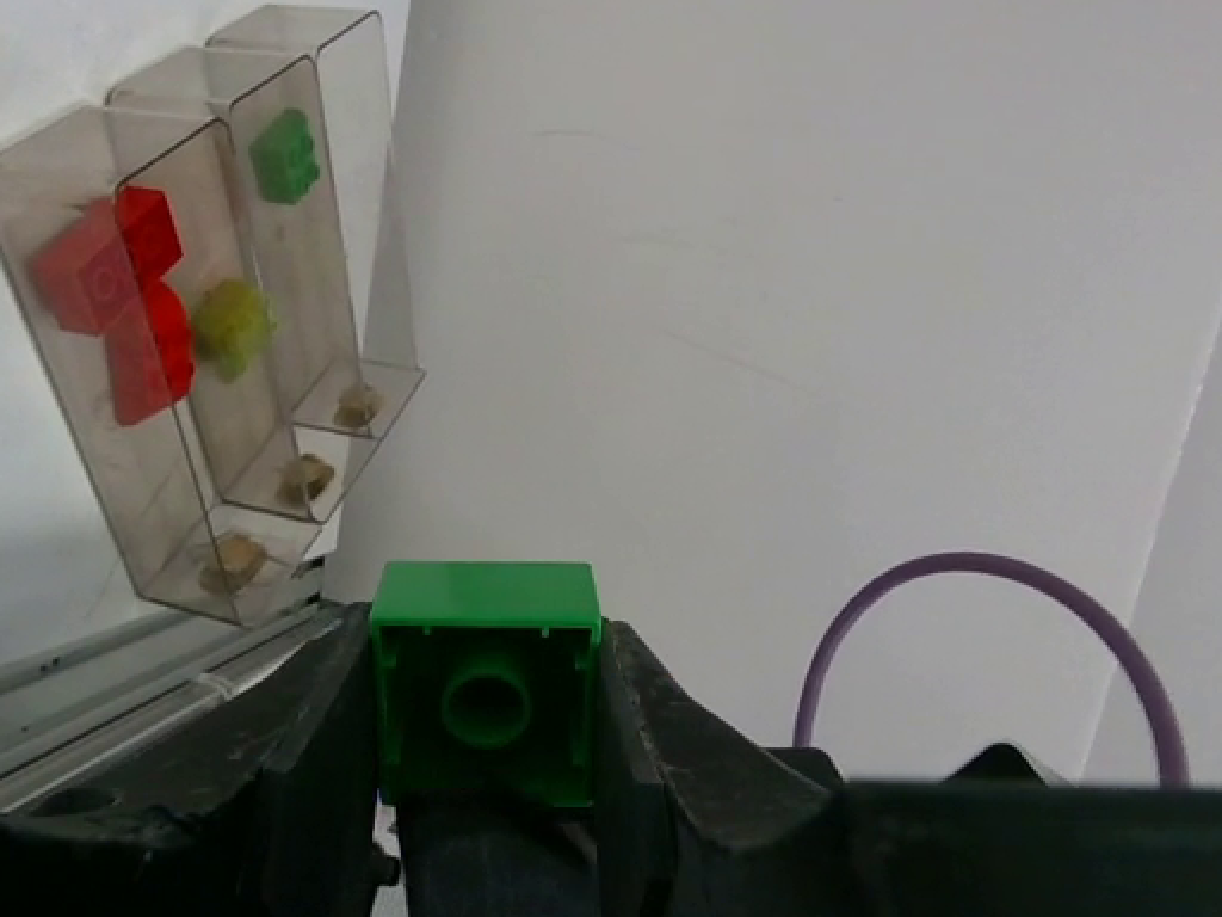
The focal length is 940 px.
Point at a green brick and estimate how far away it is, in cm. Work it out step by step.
Pixel: (282, 151)
Edges: (251, 166), (314, 150)
Apparent size = √((314 - 251)² + (166 - 150)²) = 65 px
Physical size ≈ 3.2 cm
Depth = focal length × physical size / apparent size = 940 × 3.2 / 65 = 46.3 cm
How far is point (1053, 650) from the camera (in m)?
0.64
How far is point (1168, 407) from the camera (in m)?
0.60
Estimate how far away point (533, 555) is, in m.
0.73
